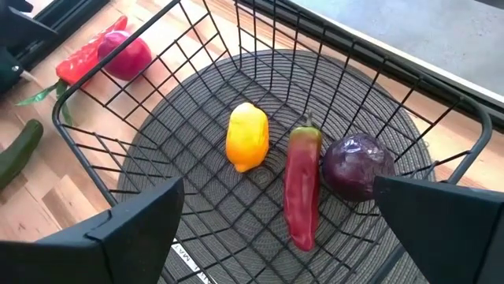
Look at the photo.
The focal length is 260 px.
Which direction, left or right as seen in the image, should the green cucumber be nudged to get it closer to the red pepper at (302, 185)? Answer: Right.
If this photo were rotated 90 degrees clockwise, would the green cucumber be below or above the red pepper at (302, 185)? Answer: Above.
